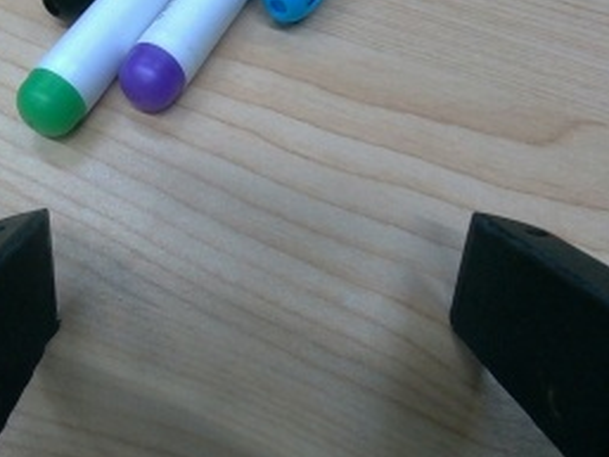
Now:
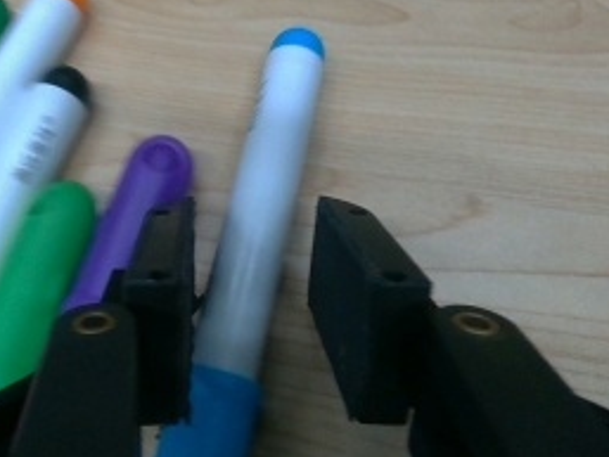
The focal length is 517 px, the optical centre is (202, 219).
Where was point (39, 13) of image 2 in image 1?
out of view
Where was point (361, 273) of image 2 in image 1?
on the gripper
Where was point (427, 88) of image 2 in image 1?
out of view
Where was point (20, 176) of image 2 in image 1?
out of view
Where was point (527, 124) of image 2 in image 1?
out of view
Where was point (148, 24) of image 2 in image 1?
out of view
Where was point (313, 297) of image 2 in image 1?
on the gripper
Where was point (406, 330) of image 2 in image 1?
on the gripper
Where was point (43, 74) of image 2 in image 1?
out of view
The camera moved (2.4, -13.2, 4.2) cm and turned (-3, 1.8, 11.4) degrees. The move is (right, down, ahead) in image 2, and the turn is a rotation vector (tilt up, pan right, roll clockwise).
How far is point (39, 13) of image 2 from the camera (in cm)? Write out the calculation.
In image 1: out of view, so can't triangulate
Depth by eye ≈ 14.1 cm
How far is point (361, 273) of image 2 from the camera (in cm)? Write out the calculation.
In image 1: it moves with the camera, so can't triangulate
Depth by eye ≈ 7.2 cm
